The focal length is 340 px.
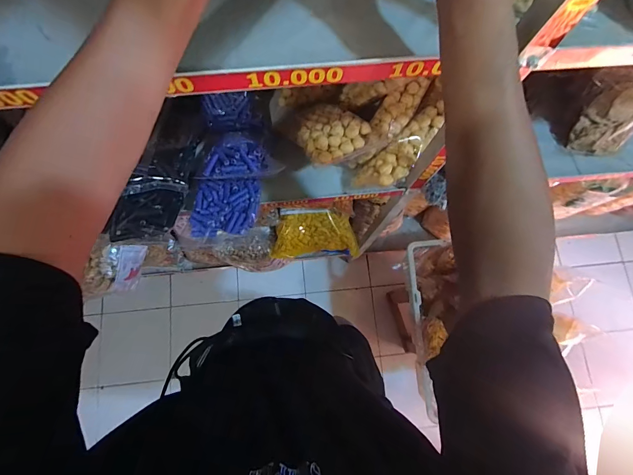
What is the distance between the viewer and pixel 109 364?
1.379m

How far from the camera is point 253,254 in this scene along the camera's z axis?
100.7 cm

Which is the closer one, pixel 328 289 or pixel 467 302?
pixel 467 302

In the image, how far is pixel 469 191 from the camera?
0.281 m

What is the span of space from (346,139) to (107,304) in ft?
4.332

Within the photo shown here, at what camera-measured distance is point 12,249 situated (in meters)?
0.228

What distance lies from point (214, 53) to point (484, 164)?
26.6cm

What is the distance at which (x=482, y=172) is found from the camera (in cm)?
26.7

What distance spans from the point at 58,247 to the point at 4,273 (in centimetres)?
3.4

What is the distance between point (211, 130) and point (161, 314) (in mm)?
1043

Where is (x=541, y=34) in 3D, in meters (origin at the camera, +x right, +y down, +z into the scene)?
(0.192, -0.173, 0.287)

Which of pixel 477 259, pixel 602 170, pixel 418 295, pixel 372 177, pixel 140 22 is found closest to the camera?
pixel 140 22

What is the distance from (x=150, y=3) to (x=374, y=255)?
1.318 meters

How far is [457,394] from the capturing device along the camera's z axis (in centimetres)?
31.2

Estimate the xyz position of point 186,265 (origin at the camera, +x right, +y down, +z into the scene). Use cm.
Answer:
(-50.5, 10.9, 130.9)

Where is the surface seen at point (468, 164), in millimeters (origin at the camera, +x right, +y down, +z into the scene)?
(124, -59, 274)

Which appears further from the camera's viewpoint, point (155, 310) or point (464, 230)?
point (155, 310)

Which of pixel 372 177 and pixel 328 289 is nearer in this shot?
pixel 372 177

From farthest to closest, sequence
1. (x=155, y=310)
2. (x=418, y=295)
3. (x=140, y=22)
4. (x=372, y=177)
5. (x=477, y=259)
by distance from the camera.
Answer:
(x=155, y=310)
(x=418, y=295)
(x=372, y=177)
(x=477, y=259)
(x=140, y=22)

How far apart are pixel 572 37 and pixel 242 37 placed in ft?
1.074

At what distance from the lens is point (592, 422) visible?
1416 millimetres

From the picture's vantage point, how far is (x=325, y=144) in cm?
54.0

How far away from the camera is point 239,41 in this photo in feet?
1.097
